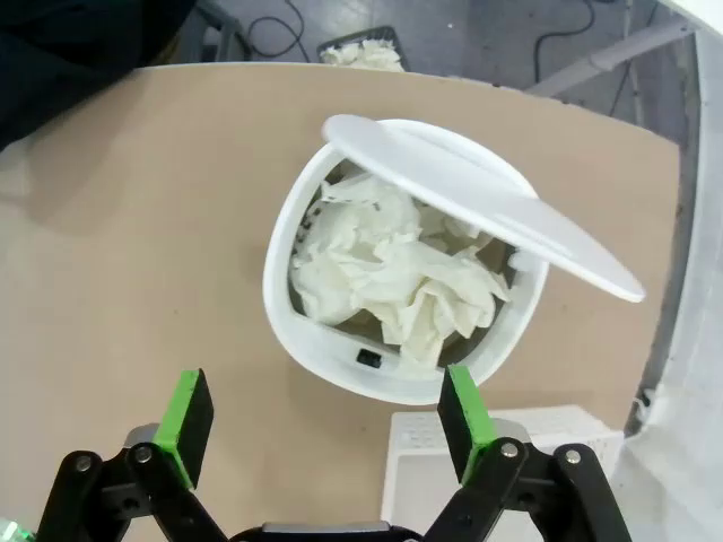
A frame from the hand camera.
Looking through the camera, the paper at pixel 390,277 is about 0.170 m away.
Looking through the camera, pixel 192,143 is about 0.292 m away.
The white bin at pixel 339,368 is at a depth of 0.198 m.
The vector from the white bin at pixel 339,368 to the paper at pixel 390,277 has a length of 0.058 m.
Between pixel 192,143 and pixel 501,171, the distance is 0.235 m.
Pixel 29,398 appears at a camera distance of 0.333 m.
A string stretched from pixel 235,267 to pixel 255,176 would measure 0.073 m.
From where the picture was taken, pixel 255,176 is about 0.302 m away.
